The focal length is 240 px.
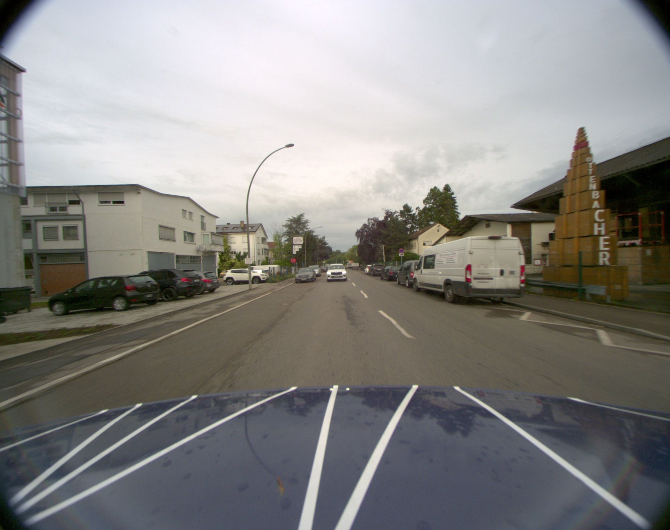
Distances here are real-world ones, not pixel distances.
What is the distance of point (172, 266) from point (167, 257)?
1.17 meters

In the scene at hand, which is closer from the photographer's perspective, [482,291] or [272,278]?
[482,291]

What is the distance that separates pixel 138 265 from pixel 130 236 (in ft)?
9.00

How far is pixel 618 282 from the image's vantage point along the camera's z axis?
824 centimetres

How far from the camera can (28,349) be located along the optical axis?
546 centimetres

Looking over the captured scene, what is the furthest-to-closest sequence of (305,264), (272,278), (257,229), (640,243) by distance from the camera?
(257,229) → (305,264) → (272,278) → (640,243)

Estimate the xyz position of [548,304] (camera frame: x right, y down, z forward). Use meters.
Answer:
(7.44, 1.28, 8.27)

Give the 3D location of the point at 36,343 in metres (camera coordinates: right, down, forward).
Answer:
(-7.57, 1.92, 5.94)

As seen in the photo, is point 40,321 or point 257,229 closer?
point 40,321

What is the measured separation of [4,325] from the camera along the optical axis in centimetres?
898

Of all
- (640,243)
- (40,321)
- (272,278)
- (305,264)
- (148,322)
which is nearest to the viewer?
(148,322)

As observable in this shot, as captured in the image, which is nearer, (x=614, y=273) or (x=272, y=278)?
(x=614, y=273)

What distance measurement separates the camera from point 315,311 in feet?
28.3

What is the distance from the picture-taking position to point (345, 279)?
23206mm

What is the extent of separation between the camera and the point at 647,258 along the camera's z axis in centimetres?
1186

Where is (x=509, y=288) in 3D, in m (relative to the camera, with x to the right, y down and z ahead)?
(5.87, 0.71, 8.00)

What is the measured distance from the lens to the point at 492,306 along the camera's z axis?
29.0 ft

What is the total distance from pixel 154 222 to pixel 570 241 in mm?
30522

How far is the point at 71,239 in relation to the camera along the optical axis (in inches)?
856

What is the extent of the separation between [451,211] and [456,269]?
61.3 metres

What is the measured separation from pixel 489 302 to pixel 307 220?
49719 millimetres

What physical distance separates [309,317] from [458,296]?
557 centimetres

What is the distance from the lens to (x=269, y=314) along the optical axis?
27.7 ft
